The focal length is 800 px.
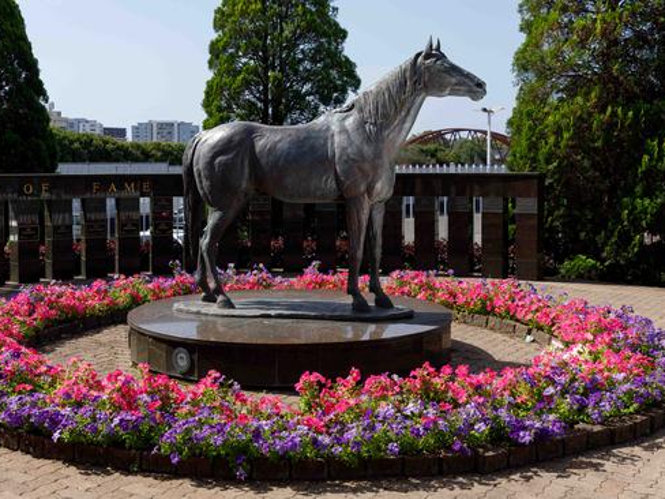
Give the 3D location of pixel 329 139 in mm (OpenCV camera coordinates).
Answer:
(-39, -1221, 8960)

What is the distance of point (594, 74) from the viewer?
17.3 meters

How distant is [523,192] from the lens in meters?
17.1

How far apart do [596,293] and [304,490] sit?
11094 millimetres

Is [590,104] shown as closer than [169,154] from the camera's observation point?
Yes

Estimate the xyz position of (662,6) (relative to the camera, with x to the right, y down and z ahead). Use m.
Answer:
(6.77, -4.99, 16.82)

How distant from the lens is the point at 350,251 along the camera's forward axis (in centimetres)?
905

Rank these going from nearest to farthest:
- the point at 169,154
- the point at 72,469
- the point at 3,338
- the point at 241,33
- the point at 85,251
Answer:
1. the point at 72,469
2. the point at 3,338
3. the point at 85,251
4. the point at 241,33
5. the point at 169,154

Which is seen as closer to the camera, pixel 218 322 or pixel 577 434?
pixel 577 434

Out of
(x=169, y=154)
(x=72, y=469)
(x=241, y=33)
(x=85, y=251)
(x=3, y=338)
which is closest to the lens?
(x=72, y=469)

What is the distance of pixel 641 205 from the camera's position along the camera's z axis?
16.5 metres

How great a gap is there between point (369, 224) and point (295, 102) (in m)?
11.4

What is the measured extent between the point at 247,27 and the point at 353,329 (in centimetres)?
1349

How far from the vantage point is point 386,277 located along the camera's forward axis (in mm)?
17035

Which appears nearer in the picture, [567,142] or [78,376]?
[78,376]

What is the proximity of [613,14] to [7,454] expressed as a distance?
14.9 m

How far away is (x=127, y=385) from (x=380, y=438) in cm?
207

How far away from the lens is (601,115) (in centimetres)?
1708

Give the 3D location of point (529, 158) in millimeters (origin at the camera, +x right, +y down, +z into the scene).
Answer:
(4426, -2040, 18323)

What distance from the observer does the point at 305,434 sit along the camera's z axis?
597cm

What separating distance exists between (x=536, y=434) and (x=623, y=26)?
12.9 meters

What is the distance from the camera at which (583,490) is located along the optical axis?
18.7 feet

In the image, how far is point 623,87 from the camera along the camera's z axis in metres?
17.1
